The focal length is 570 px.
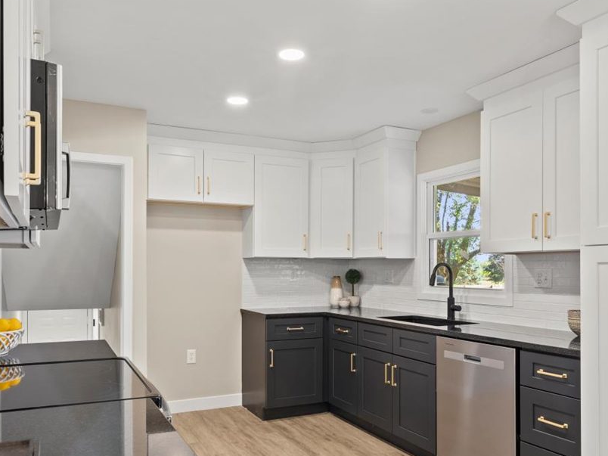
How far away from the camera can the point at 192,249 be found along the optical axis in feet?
15.8

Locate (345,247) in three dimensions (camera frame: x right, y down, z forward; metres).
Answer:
(0.36, 0.18, 4.89)

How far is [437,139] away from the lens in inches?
176

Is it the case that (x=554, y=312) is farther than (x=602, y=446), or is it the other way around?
(x=554, y=312)

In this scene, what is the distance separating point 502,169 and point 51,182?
2.66m

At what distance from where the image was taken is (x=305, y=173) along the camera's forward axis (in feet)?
16.7

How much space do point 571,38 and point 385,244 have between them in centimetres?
209

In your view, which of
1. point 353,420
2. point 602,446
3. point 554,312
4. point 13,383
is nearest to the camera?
point 13,383

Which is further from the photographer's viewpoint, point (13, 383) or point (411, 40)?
point (411, 40)

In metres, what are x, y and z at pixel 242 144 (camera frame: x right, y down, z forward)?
(-0.52, -0.69, 4.86)

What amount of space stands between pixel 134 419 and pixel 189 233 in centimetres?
358

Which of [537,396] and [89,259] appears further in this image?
[89,259]

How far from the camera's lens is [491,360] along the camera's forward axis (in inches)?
117

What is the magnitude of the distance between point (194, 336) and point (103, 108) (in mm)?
1993

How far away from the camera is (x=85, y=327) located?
4.17m

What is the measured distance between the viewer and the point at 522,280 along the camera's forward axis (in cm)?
366

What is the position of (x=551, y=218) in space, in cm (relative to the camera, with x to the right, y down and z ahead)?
(133, -5, 306)

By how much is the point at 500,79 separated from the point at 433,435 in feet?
7.07

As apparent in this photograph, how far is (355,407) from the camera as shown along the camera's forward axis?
4187 mm

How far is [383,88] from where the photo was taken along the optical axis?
3.61 m

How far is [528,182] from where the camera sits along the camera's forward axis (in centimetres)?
321

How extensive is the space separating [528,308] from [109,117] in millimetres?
3071

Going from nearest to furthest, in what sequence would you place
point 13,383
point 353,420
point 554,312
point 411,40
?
point 13,383 < point 411,40 < point 554,312 < point 353,420
